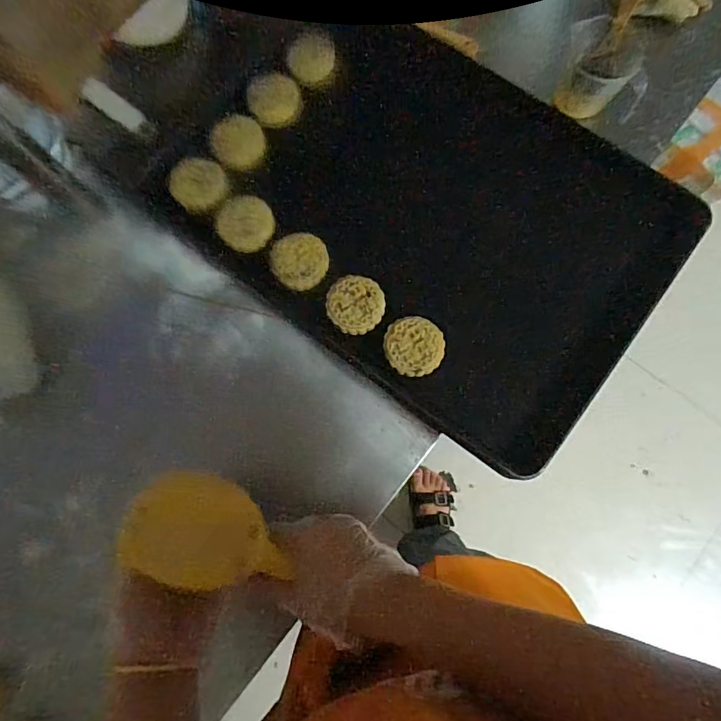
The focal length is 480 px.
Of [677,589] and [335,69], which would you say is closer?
[335,69]

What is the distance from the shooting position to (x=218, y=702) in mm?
543

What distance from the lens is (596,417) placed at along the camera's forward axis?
1.464 metres

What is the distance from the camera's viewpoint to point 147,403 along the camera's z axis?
585 mm

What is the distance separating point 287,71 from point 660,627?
1645 millimetres

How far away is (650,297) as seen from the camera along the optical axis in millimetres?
519

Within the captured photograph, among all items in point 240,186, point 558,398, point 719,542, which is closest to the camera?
point 558,398

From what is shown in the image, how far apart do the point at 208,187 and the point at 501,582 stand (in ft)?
2.179

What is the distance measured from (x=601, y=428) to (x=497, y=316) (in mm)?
1075

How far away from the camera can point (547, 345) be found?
1.787 feet

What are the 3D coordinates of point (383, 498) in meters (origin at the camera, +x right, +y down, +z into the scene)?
(0.027, 0.165, 0.574)

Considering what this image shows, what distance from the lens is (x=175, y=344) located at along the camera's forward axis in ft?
1.979

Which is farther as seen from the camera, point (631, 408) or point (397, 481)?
point (631, 408)

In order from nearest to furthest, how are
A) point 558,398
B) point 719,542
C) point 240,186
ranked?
point 558,398, point 240,186, point 719,542

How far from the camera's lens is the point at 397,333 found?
0.542m

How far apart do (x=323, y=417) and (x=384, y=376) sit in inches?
3.64

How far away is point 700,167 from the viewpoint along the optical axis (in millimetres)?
1194

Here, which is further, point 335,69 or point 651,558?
point 651,558

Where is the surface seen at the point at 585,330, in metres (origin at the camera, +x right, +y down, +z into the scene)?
(0.249, -0.033, 0.530)

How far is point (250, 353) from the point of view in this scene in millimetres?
611

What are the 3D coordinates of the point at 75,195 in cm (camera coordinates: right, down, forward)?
(-34.4, -20.0, 57.9)

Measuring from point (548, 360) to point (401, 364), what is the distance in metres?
0.167

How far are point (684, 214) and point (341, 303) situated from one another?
1.280 ft
